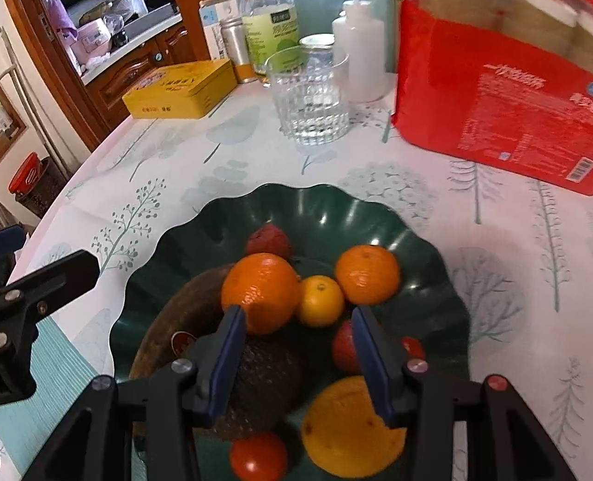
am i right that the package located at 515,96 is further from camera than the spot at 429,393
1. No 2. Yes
2
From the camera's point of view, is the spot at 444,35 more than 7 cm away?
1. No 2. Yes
2
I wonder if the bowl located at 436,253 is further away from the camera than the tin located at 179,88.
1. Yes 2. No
2
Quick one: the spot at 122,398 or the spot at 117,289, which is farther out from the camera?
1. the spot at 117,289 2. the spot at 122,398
1
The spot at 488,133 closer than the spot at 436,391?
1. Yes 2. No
2
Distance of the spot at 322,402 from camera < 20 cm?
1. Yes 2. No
1
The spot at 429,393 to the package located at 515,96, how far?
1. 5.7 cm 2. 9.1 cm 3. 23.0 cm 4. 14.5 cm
3
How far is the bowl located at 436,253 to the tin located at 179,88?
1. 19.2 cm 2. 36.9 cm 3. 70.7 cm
2
